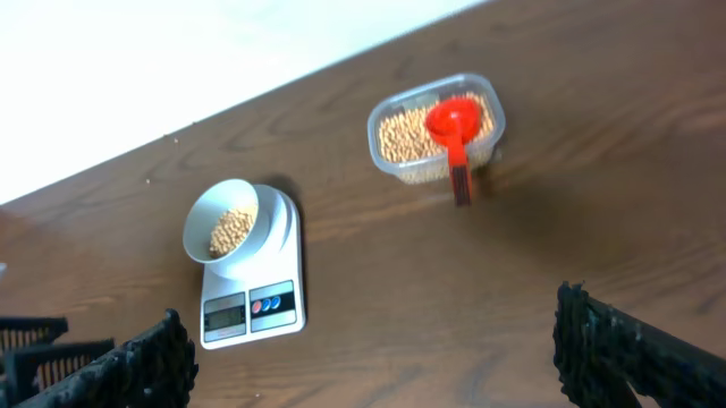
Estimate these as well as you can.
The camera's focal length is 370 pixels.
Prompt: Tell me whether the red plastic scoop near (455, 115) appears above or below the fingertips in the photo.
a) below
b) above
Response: b

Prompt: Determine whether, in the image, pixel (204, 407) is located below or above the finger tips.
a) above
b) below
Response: b

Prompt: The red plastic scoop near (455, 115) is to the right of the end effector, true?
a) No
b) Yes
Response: b

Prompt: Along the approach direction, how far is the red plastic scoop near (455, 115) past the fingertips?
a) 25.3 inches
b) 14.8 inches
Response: b

